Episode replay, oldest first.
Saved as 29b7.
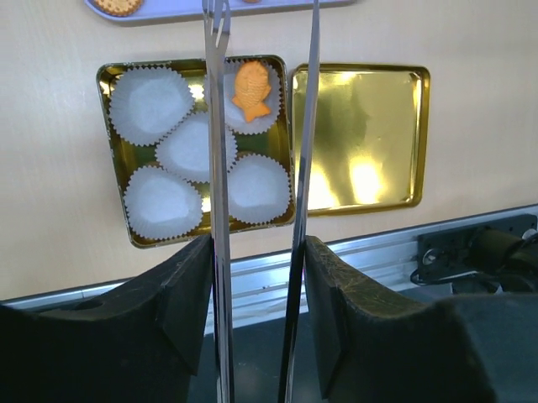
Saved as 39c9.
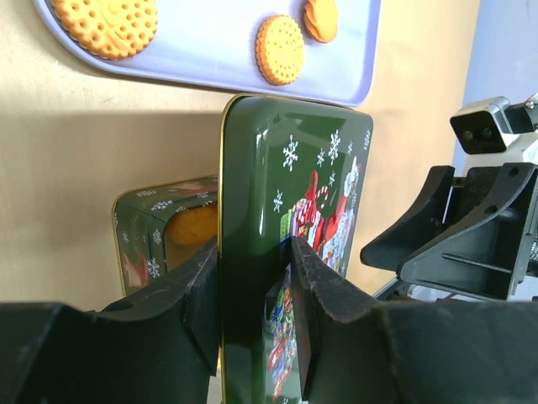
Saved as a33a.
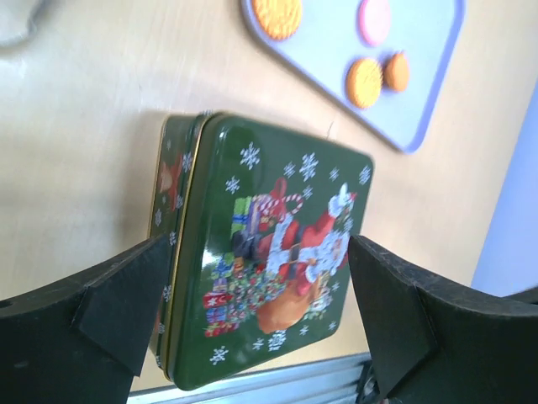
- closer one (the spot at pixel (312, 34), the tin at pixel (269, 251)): The tin at pixel (269, 251).
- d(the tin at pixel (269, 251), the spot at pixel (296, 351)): 202 millimeters.
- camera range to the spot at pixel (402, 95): 392 millimeters.
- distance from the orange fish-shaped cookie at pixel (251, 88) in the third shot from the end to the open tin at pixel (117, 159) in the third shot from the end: 146 millimeters.
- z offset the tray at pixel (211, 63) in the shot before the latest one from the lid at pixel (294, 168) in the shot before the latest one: 81 millimeters.
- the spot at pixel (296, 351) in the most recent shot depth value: 368 millimeters.
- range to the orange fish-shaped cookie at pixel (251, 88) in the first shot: 327 millimeters.
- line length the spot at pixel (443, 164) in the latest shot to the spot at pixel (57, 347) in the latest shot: 542 millimeters.
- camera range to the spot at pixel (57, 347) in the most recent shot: 74 millimeters.
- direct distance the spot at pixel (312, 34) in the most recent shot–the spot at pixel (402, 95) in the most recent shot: 163 millimeters.
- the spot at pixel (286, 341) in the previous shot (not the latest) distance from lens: 158 millimeters.
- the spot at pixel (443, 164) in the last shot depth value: 505 millimeters.
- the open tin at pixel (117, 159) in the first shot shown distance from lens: 309 millimeters.
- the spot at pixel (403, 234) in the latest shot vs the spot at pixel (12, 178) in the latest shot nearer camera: The spot at pixel (12, 178) in the latest shot.
